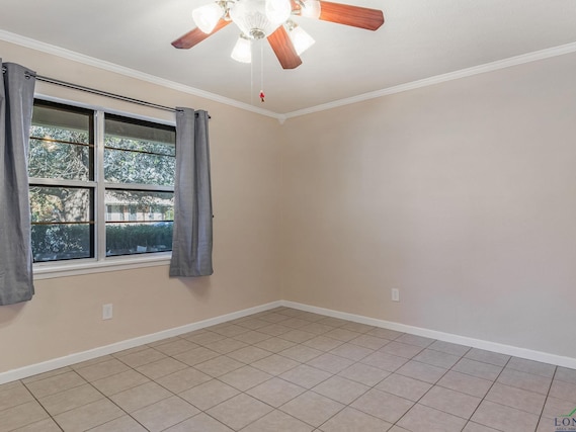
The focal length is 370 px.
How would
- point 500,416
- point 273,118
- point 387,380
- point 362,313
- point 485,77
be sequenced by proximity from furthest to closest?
1. point 273,118
2. point 362,313
3. point 485,77
4. point 387,380
5. point 500,416

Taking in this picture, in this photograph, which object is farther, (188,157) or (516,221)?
(188,157)

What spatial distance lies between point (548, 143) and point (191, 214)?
313cm

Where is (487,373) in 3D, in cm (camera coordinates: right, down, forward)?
(148, 117, 266)

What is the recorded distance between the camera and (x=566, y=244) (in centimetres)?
274

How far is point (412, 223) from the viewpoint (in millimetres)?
3546

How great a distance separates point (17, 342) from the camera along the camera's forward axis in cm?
268

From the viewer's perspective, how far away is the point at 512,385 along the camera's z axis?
2.47m

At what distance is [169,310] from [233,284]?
78 centimetres

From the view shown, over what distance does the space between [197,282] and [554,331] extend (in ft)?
10.4

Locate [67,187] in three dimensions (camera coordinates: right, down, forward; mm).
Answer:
(-1776, -228, 3004)

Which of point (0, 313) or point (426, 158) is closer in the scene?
point (0, 313)

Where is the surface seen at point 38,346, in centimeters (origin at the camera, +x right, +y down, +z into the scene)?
(-185, 97, 278)

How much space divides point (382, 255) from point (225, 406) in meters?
2.15

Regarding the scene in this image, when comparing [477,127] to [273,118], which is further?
[273,118]

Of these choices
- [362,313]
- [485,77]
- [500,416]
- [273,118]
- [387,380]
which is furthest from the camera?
[273,118]

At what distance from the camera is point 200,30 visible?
1.97 metres

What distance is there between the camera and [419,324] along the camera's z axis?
3.51 m

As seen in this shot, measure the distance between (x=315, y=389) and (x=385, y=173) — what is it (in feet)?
7.22

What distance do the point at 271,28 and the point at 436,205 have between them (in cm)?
233

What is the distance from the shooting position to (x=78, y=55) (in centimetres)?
294

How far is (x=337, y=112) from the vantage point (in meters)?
4.12

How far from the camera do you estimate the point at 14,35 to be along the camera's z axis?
2.65 meters
